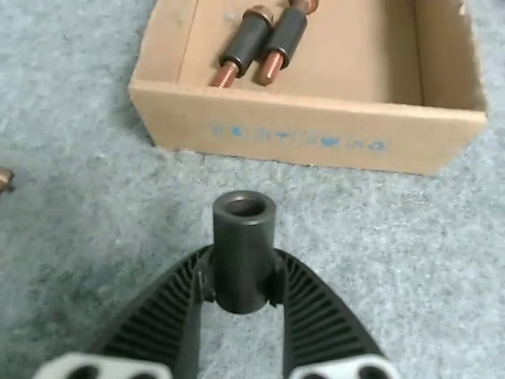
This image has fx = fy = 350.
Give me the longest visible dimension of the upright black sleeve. 41 mm
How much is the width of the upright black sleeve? 20 mm
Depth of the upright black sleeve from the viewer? 103 mm
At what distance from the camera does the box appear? 163 mm
